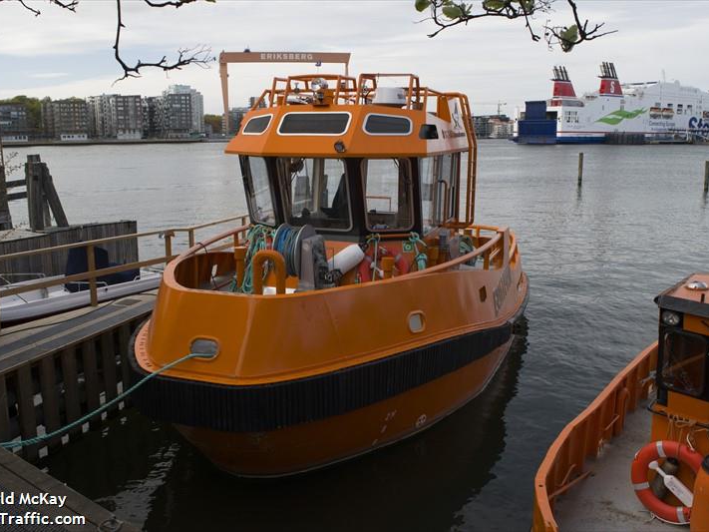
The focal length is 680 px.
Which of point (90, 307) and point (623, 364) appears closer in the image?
point (90, 307)

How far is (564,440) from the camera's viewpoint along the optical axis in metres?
5.73

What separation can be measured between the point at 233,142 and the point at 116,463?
13.7ft

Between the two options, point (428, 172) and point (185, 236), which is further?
point (185, 236)

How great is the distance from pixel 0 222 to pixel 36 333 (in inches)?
374

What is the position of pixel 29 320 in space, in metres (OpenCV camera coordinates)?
(-5.21, 0.88, 10.83)

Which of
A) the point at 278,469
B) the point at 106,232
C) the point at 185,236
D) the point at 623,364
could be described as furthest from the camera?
the point at 185,236

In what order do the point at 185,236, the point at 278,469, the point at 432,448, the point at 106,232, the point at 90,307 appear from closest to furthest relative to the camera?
the point at 278,469, the point at 432,448, the point at 90,307, the point at 106,232, the point at 185,236

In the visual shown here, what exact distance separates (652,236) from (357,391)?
2313 cm

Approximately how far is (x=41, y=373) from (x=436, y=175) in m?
5.35

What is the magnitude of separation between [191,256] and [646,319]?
1049 centimetres

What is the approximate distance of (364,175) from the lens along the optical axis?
25.5ft

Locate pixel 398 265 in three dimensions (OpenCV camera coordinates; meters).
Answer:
(0.51, -0.01, 7.93)

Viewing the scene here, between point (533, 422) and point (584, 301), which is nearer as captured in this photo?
point (533, 422)

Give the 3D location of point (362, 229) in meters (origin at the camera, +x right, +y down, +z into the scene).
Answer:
(0.09, -0.43, 7.91)

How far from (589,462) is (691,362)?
1.58 metres

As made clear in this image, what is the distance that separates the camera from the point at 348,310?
21.3ft

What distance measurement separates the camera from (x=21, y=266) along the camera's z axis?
13.3 metres

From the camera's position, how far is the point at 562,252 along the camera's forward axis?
23024 millimetres

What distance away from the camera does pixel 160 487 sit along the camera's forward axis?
24.8ft

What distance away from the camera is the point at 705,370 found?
5115 mm

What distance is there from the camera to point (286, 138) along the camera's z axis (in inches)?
314

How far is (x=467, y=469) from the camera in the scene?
26.6ft
